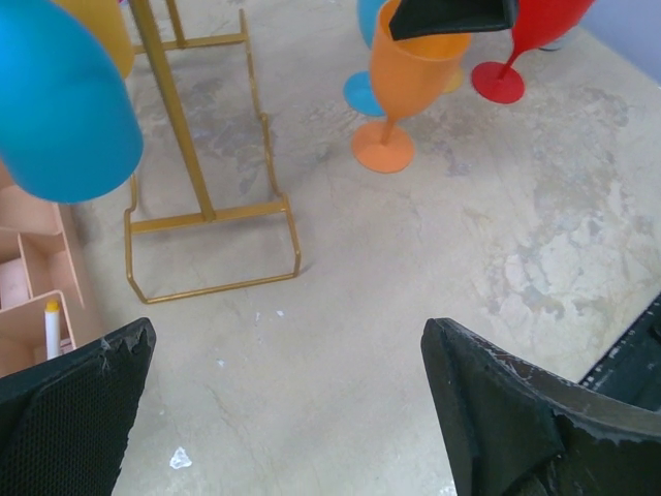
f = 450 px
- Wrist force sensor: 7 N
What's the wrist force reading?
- 7 N
- How far does the point at column 46, row 103 lie from the point of view of this shot in centimetres? Roughly is fine. Write numbers in words.
- twenty-one centimetres
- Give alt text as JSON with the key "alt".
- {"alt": "Colourful goblets, a gold wire rack and a compartment tray on a worn pale surface, with dark gripper parts at the edges"}
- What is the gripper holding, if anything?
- Nothing visible between the two lower fingers
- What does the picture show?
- A robot gripper's view of colourful plastic goblets on a worn, pale surface, with a gold wire rack and a pinkish compartment tray to the left.
